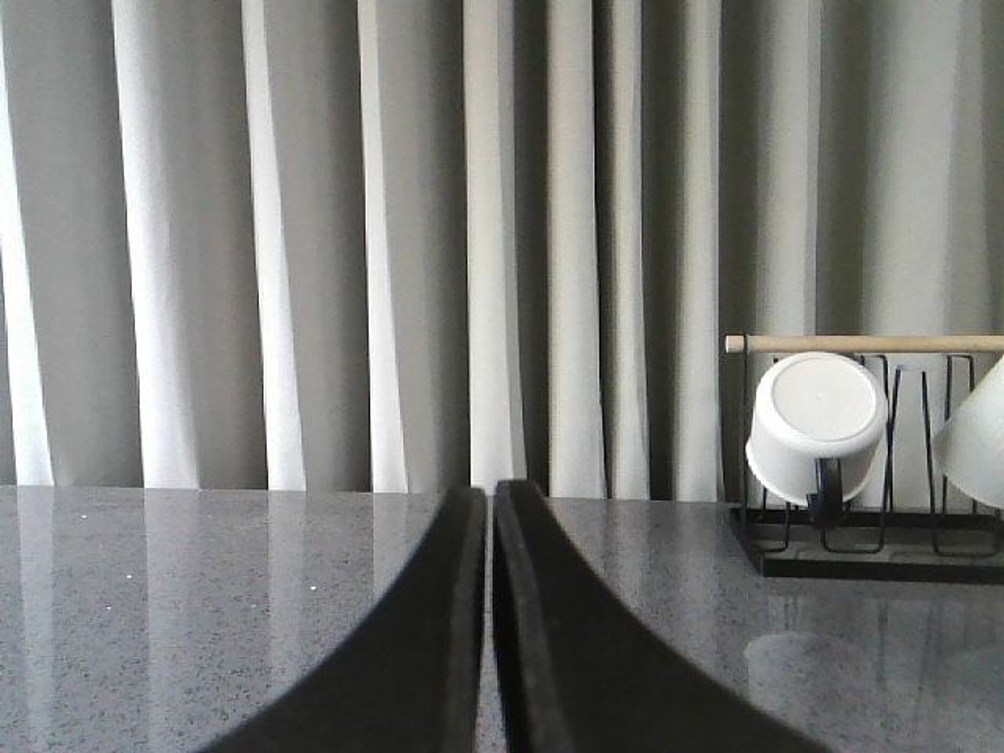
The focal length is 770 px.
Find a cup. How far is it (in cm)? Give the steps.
Pixel: (821, 408)
Edges: (790, 501), (838, 355)
Apparent size = sqrt((838 - 790)^2 + (501 - 355)^2) = 154 px
Actual size ≈ 11.7 cm
Distance = focal length * actual size / apparent size = 770 * 11.7 / 154 = 58.5 cm
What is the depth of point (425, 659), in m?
0.07
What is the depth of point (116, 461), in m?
0.88
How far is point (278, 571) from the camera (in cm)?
60.2
